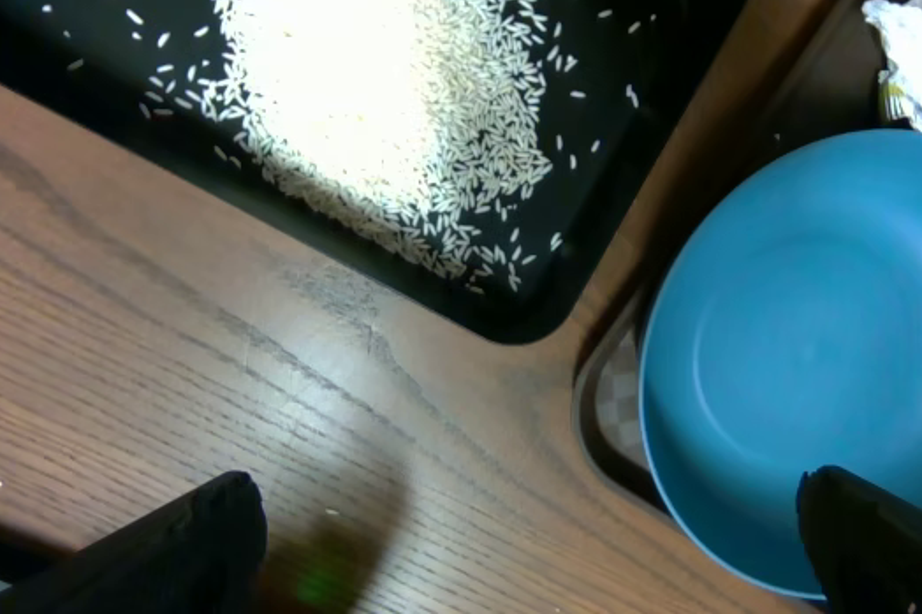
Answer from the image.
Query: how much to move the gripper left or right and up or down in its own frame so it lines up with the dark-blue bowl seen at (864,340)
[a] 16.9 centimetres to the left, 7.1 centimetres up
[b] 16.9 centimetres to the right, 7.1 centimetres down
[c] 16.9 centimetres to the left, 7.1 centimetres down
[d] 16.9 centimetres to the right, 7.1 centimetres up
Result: b
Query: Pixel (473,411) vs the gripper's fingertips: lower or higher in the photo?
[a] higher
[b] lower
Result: a
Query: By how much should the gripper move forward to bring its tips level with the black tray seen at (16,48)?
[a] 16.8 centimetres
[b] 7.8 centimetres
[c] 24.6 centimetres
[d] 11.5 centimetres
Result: a
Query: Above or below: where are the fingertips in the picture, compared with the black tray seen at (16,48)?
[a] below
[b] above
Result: a
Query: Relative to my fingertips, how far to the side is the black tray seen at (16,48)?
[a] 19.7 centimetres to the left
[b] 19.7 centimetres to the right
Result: a
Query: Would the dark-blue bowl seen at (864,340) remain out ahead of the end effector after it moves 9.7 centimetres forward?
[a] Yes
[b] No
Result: a
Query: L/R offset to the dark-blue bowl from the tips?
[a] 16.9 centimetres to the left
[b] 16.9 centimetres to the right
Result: b
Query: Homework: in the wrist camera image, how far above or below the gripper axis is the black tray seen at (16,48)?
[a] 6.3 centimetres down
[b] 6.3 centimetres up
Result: b
